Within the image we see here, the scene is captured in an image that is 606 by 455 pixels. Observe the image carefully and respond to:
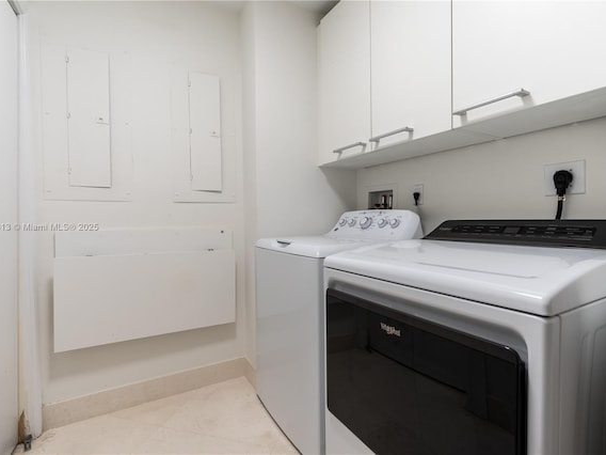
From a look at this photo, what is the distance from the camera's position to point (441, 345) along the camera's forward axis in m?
0.72

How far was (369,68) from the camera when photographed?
147 centimetres

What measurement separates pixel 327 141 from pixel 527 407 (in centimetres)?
153

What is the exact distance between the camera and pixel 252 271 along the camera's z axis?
1.91 metres

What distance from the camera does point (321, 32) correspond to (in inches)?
73.0

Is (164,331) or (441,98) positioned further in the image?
(164,331)

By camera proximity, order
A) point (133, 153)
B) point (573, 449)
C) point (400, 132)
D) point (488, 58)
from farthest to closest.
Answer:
point (133, 153) > point (400, 132) > point (488, 58) > point (573, 449)

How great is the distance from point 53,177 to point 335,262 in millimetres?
1517

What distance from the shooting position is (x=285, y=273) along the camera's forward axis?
4.61ft

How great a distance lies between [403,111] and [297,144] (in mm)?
746

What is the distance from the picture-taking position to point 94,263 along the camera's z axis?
5.27 feet

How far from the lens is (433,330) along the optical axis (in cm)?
74

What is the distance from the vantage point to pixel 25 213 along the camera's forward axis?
1489 millimetres

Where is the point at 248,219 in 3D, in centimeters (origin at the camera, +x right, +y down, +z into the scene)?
(-35, -5, 195)

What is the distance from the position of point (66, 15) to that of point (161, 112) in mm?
617

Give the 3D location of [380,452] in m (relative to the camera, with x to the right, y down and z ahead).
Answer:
(0.23, 0.66, 0.91)

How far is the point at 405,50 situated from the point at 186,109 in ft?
4.18

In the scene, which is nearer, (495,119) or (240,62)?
(495,119)

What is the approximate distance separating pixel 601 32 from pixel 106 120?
79.6 inches

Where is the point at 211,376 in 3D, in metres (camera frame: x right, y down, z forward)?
(-0.58, 0.94, 1.96)

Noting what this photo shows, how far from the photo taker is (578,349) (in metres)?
0.60

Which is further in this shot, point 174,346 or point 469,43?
point 174,346

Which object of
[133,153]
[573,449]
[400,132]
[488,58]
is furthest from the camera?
[133,153]
